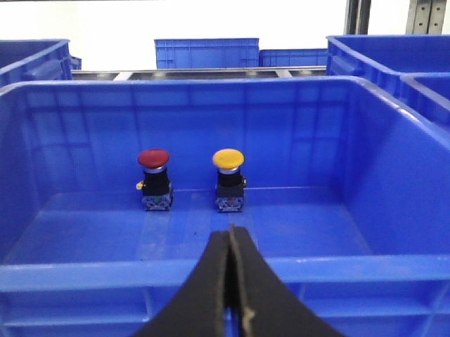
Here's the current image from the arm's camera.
- If you stood in front of the camera facing into its lens, which hand would be on the side of the red button at x=153, y=158: left or right?
- right
- If the yellow button at x=227, y=158 is towed to the left on screen, is it being pulled toward the red button at x=153, y=158?
- yes
